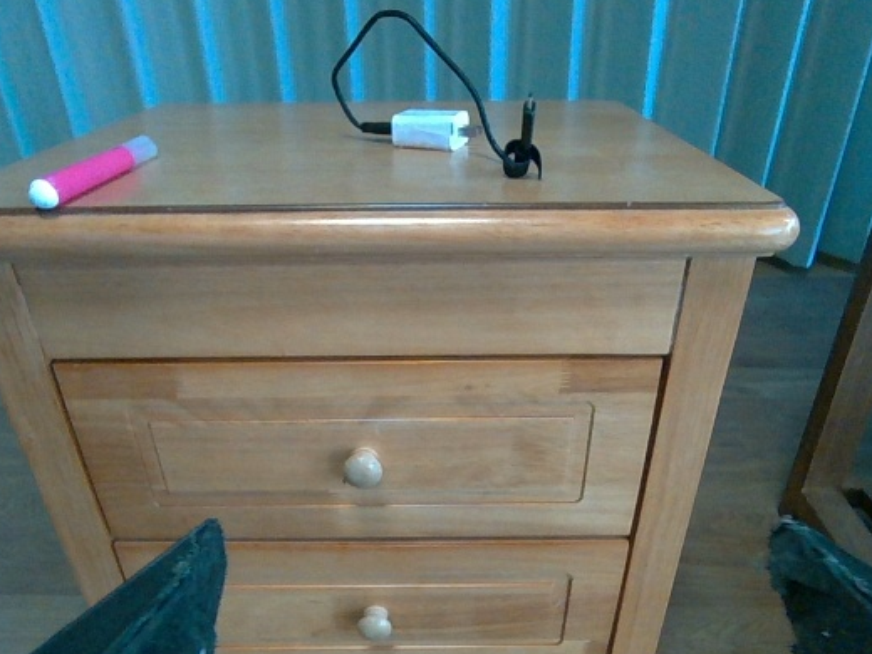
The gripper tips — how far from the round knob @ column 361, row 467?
32.9 cm
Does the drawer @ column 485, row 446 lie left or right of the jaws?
right
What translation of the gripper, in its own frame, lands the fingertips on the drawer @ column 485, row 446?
right by 2.6 cm, down by 18.1 cm, forward by 28.0 cm
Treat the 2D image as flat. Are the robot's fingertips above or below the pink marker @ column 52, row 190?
below
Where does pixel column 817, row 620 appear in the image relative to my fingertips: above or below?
below
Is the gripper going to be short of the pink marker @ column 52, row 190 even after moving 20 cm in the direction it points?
yep
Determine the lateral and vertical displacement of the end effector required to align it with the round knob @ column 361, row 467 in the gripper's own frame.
left by 5.4 cm, down by 18.6 cm
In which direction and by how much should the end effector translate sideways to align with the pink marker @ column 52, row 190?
left by 20.4 cm
